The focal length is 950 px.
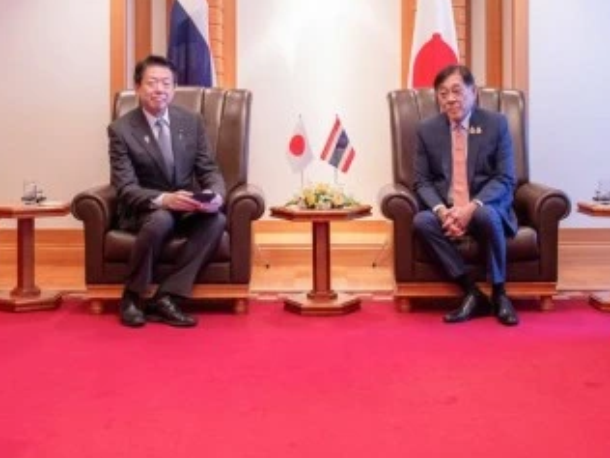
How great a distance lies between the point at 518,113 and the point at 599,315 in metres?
1.24

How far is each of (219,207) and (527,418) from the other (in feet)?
6.85

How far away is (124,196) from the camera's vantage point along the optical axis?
4.82m

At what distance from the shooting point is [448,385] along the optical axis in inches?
143

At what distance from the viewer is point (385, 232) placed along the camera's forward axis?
7.10 meters

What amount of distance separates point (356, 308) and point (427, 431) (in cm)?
199

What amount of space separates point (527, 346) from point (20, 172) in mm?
4154

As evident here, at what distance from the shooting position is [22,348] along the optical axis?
4.25 metres

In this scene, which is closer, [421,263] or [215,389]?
[215,389]

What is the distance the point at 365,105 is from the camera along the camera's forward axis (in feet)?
23.7

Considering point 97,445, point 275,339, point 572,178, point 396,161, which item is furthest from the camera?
point 572,178

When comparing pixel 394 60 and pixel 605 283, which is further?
pixel 394 60

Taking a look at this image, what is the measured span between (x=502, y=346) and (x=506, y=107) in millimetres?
1719

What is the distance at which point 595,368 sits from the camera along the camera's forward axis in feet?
12.8

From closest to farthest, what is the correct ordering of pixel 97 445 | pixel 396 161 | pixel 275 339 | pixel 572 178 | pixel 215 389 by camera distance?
pixel 97 445, pixel 215 389, pixel 275 339, pixel 396 161, pixel 572 178

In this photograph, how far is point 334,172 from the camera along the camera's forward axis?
697 cm

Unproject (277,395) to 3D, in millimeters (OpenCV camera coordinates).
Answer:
(-102, 600, 3516)

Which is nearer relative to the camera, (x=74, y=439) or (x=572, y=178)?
(x=74, y=439)

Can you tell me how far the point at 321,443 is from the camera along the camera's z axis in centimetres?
299

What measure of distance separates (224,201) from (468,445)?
233 centimetres

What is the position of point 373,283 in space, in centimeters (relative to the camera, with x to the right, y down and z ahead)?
(43, 33, 600)

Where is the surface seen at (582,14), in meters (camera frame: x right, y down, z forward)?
(2.00, -1.55, 6.71)

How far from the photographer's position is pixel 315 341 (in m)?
4.39
